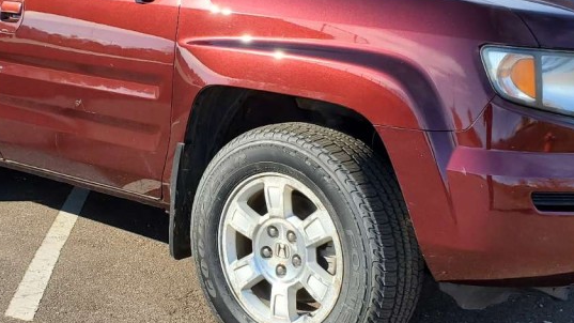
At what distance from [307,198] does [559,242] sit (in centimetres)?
78

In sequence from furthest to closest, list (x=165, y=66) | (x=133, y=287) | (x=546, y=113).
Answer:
(x=133, y=287) > (x=165, y=66) > (x=546, y=113)

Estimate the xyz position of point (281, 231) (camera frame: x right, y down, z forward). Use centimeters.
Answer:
(-2, 23, 276)

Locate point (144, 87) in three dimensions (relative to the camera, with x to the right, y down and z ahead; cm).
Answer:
(-52, -27, 300)

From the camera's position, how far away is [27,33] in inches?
131

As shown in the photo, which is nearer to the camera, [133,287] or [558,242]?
[558,242]

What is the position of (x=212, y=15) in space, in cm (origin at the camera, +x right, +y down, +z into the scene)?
(-26, -50, 281)

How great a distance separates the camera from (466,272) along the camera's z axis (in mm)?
2497

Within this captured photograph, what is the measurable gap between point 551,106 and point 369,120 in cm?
51

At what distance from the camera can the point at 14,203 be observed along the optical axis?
461cm

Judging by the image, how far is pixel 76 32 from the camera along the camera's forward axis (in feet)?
10.4

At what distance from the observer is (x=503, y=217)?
235cm

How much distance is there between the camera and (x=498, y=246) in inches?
94.6

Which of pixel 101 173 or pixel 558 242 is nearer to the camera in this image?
pixel 558 242

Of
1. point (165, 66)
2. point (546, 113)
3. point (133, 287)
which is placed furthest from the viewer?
point (133, 287)

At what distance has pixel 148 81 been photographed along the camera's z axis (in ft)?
9.81

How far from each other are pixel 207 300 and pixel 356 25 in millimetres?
1111

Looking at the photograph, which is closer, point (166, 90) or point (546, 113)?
point (546, 113)

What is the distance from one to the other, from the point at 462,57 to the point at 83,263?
210 centimetres

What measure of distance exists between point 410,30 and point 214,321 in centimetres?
141

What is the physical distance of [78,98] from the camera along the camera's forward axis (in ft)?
10.6

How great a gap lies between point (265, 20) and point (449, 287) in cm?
102

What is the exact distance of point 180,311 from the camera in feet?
10.7
